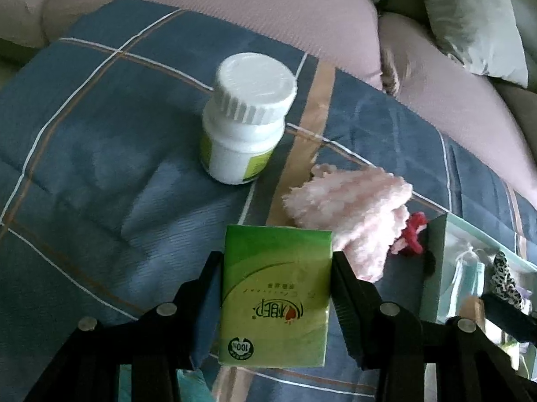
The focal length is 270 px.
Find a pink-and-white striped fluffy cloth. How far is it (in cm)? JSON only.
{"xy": [360, 206], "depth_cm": 18.6}
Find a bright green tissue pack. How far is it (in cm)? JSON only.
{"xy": [276, 269], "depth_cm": 10.6}
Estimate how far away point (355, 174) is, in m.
0.20
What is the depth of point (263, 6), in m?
0.38
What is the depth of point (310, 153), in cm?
25.0
